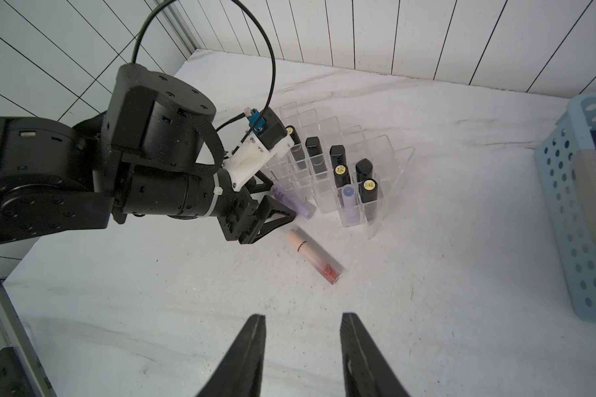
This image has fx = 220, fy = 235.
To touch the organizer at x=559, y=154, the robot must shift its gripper 28.8 centimeters right, 1.7 centimeters up and 18.4 centimeters forward.
